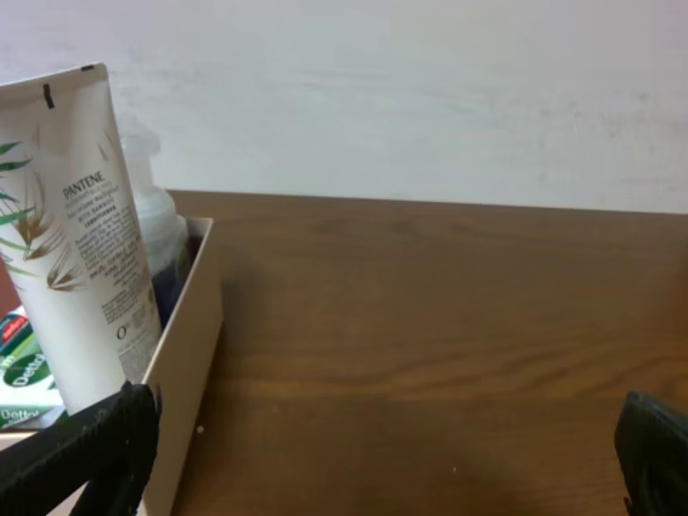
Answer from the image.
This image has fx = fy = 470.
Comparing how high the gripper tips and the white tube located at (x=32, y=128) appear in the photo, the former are lower.
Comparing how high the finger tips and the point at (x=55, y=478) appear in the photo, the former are higher.
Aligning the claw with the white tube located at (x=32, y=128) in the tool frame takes 123 mm left and 45 mm up.
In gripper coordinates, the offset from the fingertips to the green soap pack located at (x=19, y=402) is 209 mm left, 113 mm down and 130 mm forward.
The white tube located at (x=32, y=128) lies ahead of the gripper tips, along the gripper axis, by 91 mm.
